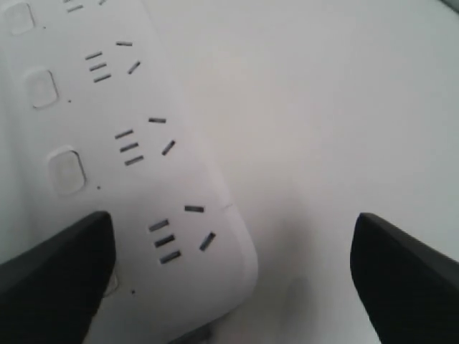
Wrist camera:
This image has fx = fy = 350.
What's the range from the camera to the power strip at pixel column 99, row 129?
5.8 inches
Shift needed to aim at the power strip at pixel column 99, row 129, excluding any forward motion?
left: 2.2 inches / up: 1.3 inches
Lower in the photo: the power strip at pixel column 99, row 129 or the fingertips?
the fingertips
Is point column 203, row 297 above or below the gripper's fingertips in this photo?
below
